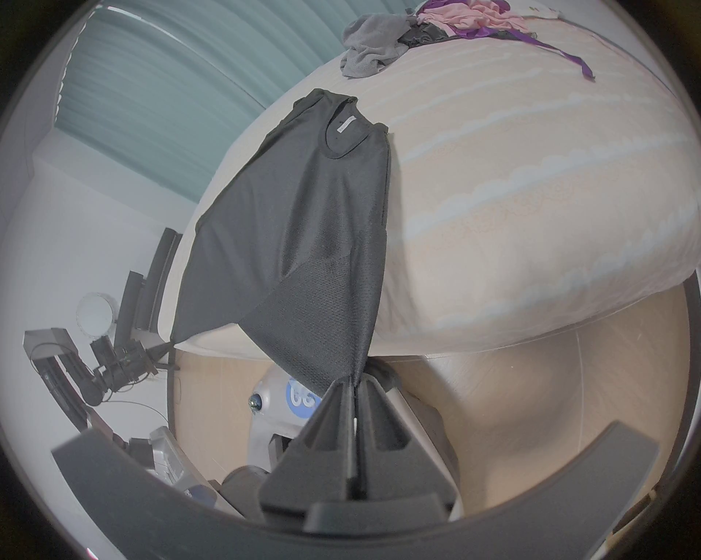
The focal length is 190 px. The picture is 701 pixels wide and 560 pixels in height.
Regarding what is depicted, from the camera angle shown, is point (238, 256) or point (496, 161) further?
point (238, 256)

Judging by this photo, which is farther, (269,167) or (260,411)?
(260,411)

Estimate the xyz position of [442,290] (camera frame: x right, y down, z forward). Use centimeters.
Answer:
(5.9, 0.6, 11.3)

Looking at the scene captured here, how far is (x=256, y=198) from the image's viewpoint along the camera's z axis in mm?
293

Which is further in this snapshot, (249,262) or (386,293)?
(249,262)

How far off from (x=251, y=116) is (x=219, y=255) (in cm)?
174.0

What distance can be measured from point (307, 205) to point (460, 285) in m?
0.167

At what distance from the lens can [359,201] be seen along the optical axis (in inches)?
6.06

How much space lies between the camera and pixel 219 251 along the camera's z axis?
0.303 meters

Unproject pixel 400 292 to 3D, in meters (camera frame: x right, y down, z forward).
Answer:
(0.034, 0.008, 0.125)

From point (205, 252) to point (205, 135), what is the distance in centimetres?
192.3

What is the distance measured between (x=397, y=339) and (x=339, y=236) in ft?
0.309

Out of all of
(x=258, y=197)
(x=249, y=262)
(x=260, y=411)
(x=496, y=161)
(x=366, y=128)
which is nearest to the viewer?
(x=496, y=161)

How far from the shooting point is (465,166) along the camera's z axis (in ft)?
0.380

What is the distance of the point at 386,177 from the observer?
14.9 centimetres

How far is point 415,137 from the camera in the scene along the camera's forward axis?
5.99 inches

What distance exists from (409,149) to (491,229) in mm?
110

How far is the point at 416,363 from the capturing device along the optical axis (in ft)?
1.530

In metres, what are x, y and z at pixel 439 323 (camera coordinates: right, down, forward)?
(0.061, 0.029, 0.120)

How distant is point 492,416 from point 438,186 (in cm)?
52.0

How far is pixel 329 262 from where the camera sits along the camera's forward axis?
0.143m

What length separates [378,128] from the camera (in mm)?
170

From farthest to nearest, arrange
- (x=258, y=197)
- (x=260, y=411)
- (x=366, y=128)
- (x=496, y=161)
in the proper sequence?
(x=260, y=411) > (x=258, y=197) > (x=366, y=128) > (x=496, y=161)
